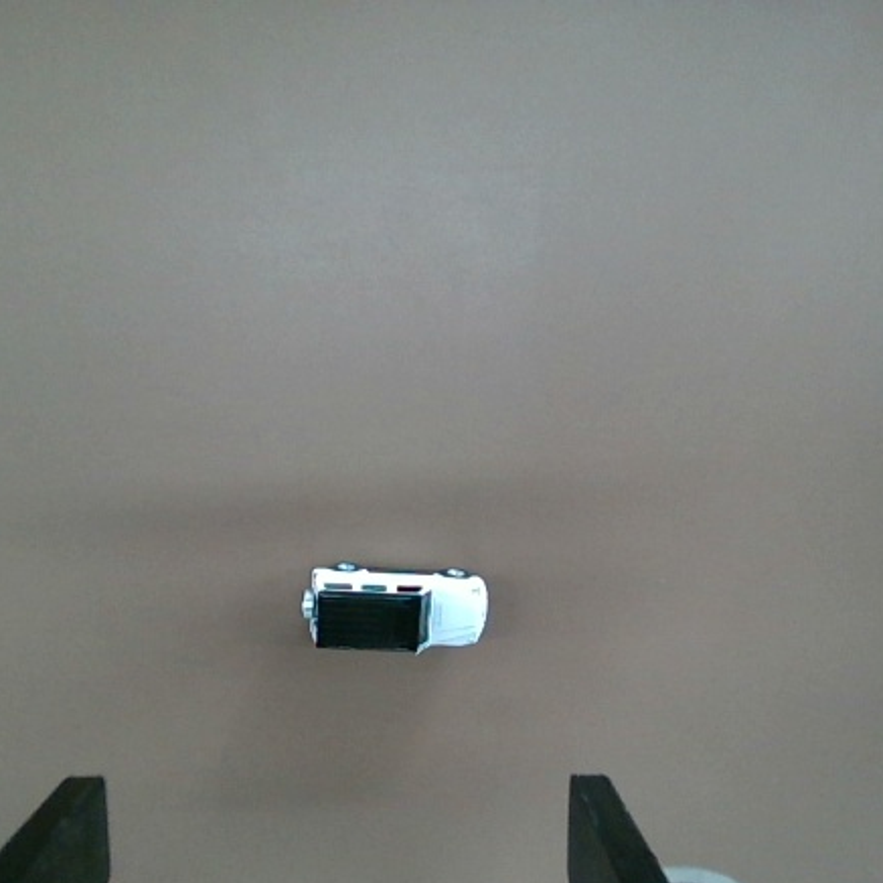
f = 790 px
Am I, at my fingertips, closer than 90 centimetres to the toy at [371, 608]? Yes or no? -> Yes.
